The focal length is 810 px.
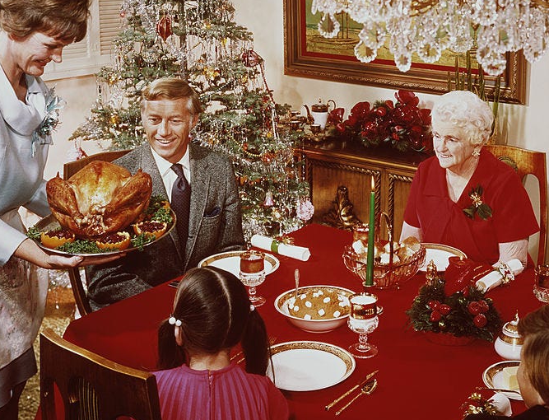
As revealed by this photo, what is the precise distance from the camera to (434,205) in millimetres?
2987

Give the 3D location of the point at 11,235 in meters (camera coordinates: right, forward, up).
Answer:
(-0.69, 2.19, -0.07)

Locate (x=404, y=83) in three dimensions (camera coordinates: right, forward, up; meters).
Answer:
(0.72, 4.47, 0.70)

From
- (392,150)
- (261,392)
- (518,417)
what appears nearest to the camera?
(518,417)

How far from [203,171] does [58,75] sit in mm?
2313

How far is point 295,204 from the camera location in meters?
4.44

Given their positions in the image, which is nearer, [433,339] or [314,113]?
[433,339]

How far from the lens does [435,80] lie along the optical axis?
435 centimetres

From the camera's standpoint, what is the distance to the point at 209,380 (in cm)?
174

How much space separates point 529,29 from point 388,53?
2600 mm

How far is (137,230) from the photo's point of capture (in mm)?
2409

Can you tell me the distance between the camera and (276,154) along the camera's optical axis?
4.28 meters

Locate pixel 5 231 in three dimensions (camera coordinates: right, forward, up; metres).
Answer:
(-0.71, 2.17, -0.06)

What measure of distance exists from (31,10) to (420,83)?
2.69m

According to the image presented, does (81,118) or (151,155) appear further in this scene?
(81,118)

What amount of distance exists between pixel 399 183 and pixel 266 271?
1725 millimetres

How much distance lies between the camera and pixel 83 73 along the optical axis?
5030 mm

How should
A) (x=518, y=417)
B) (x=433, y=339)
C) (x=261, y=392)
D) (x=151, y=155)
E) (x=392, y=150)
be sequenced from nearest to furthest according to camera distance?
(x=518, y=417) < (x=261, y=392) < (x=433, y=339) < (x=151, y=155) < (x=392, y=150)

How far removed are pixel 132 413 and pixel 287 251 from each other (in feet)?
4.22

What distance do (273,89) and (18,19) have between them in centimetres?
309

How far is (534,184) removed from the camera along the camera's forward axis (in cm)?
417

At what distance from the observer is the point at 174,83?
2.88m

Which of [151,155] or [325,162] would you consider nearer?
[151,155]
